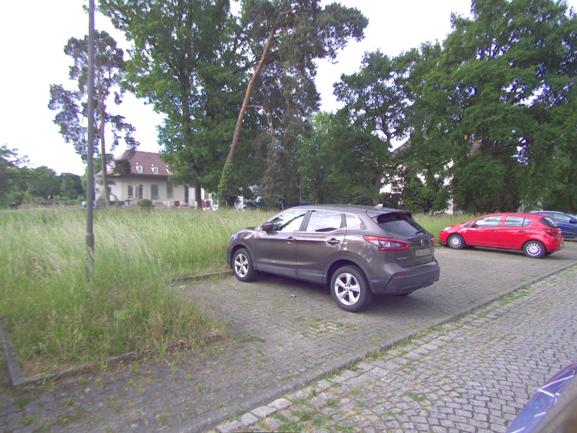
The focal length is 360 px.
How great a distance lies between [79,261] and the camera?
440 cm

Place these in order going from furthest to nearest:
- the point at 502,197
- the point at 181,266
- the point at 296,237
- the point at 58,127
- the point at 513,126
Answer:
the point at 502,197
the point at 58,127
the point at 513,126
the point at 181,266
the point at 296,237

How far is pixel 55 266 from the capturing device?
367cm

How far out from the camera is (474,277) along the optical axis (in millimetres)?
8440

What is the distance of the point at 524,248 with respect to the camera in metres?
13.2

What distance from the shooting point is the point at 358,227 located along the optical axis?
5.59 meters

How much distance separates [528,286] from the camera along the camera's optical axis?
7894 millimetres

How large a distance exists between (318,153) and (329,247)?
51.4m

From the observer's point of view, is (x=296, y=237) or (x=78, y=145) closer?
(x=296, y=237)

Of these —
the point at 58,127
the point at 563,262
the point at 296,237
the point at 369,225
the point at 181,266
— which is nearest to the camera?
the point at 369,225

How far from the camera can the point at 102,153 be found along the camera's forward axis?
40.7 meters

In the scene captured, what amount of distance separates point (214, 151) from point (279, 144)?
956 centimetres

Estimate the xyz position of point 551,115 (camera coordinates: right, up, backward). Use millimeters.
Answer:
(29267, 10889, -42243)

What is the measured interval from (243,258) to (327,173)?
168 feet

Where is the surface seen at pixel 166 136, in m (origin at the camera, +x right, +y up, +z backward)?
(-11.54, 7.31, -33.10)

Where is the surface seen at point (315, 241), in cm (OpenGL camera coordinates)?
(44, -40, -611)

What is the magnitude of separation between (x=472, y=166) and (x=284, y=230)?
1553 inches

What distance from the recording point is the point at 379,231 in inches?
211

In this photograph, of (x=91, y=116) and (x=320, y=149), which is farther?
(x=320, y=149)

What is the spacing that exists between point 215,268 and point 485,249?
35.6ft

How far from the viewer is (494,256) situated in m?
12.2

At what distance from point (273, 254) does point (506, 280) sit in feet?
17.3

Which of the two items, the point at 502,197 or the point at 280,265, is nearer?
the point at 280,265
